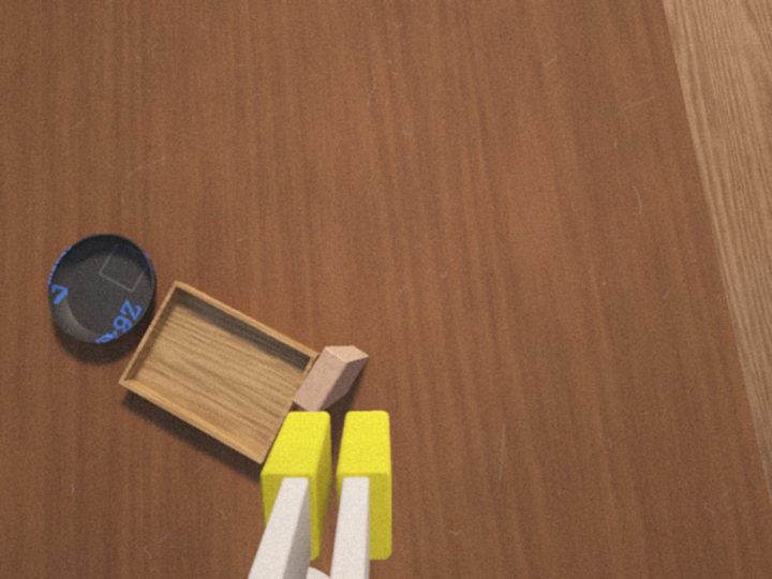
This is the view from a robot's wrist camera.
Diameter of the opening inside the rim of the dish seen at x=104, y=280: 7cm
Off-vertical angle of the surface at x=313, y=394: 90 deg
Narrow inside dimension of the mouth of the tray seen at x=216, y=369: 6cm
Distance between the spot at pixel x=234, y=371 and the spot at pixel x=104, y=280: 11cm
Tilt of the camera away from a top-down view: 8 deg
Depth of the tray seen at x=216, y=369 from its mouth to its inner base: 1cm
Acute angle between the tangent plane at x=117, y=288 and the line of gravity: 90 deg
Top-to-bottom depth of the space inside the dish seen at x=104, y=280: 1cm
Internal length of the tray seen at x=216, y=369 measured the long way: 10cm
